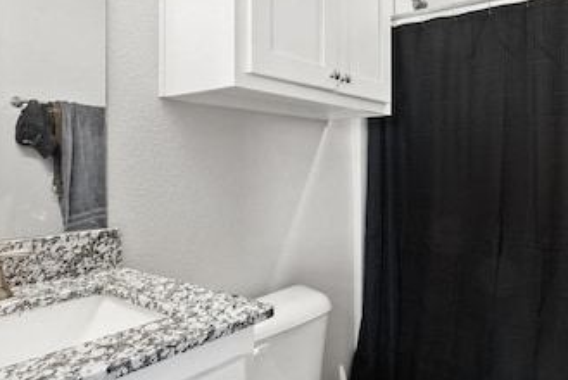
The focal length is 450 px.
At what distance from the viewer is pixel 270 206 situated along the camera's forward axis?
1592 mm

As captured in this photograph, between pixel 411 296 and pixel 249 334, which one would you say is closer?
pixel 249 334

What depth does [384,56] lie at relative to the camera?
4.93 ft

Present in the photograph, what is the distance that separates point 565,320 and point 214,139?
1281 millimetres

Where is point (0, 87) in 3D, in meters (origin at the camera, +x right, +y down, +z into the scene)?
(-0.60, -0.23, 1.05)

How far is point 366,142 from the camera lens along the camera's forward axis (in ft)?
6.29

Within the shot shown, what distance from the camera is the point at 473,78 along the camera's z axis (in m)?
1.58

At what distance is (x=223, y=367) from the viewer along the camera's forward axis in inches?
32.1

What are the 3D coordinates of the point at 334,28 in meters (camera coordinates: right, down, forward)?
(0.15, -0.47, 1.27)

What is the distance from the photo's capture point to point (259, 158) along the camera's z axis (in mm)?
1542

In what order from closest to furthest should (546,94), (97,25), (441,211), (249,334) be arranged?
(249,334), (97,25), (546,94), (441,211)

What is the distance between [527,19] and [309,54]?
2.77ft

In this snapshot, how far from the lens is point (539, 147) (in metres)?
1.43

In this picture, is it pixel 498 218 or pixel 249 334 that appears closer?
pixel 249 334

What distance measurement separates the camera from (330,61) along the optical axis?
1.27 meters

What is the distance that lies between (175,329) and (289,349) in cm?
75

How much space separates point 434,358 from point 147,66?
57.0 inches

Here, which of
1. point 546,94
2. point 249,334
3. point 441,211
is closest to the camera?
point 249,334

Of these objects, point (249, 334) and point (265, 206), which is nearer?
point (249, 334)

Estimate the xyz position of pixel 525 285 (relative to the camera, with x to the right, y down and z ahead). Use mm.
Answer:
(844, 330, 1480)

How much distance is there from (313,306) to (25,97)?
0.98m

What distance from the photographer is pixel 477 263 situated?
62.9 inches

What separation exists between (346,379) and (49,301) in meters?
1.33
